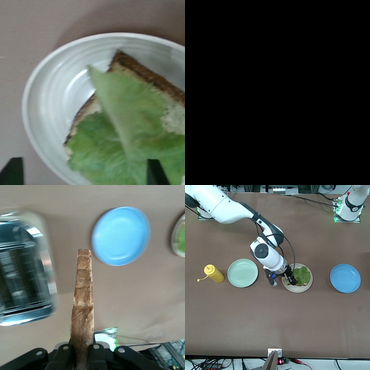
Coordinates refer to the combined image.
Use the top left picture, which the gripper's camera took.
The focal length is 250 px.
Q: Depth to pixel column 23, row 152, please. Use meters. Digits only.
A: 0.33
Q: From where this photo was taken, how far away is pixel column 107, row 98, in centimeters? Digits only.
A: 20
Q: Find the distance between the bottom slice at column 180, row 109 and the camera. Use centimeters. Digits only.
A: 20
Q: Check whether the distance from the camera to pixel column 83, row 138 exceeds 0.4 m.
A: Nope.
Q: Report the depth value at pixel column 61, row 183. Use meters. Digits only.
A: 0.34
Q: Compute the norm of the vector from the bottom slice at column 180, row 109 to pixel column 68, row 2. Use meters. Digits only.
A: 0.12
